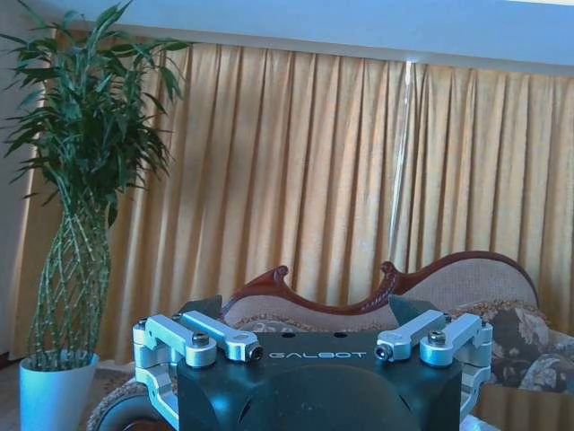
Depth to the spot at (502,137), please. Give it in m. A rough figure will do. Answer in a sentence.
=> The camera depth at the spot at (502,137) is 2.5 m.
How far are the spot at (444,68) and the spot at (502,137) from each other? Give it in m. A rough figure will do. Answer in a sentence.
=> The segment joining the spot at (444,68) and the spot at (502,137) has a length of 0.6 m.
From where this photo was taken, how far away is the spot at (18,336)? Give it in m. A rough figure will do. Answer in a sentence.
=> Along the camera's viewing axis, the spot at (18,336) is 2.4 m out.
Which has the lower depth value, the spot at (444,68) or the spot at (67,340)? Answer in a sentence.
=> In the comparison between the spot at (444,68) and the spot at (67,340), the closer to the camera is the spot at (67,340).
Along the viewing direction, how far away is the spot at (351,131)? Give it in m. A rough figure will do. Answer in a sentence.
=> The camera sees the spot at (351,131) at a depth of 2.5 m.
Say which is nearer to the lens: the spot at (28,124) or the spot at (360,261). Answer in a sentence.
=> Of the spot at (28,124) and the spot at (360,261), the lower depth value goes to the spot at (28,124).
